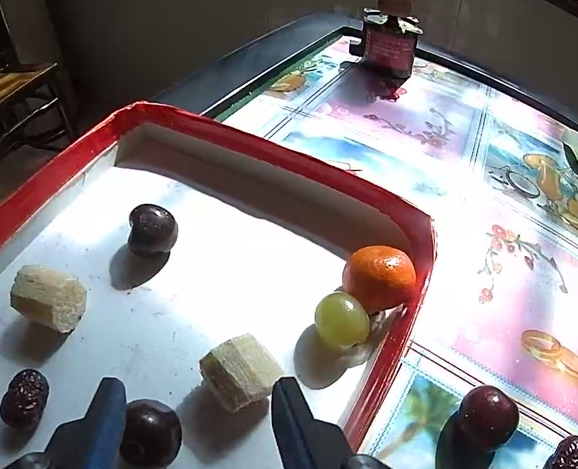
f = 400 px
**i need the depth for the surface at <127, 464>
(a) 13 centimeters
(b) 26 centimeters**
(a) 13 centimeters

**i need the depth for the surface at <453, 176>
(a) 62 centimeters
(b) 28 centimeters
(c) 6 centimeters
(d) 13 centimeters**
(b) 28 centimeters

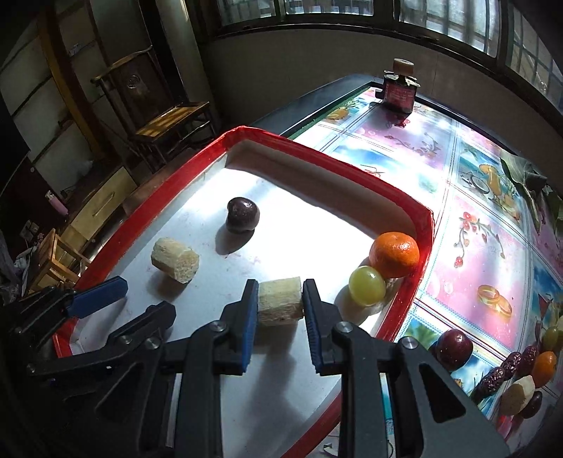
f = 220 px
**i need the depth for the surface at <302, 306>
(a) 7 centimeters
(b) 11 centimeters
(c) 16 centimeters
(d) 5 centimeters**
(b) 11 centimeters

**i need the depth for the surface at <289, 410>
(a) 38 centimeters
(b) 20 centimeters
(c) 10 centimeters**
(c) 10 centimeters

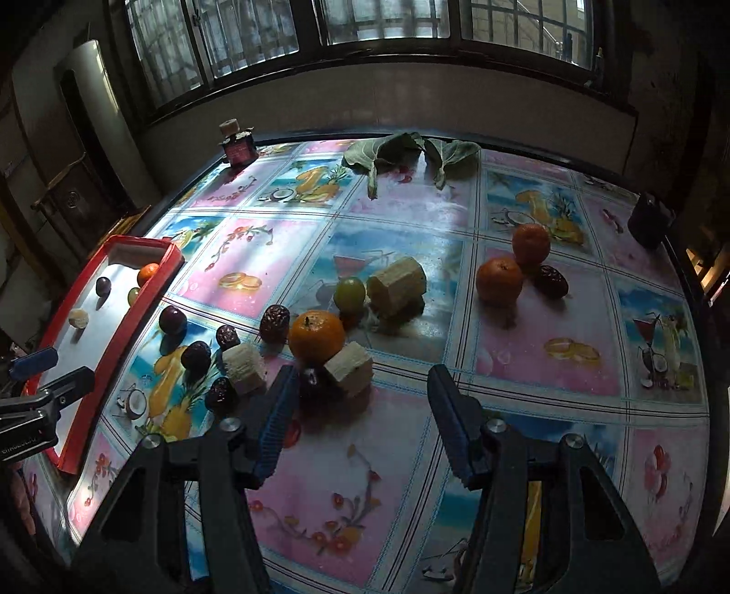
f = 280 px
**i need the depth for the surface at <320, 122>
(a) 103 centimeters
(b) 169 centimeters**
(a) 103 centimeters

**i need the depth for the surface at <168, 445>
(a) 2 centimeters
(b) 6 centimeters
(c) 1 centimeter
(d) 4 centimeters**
(b) 6 centimeters

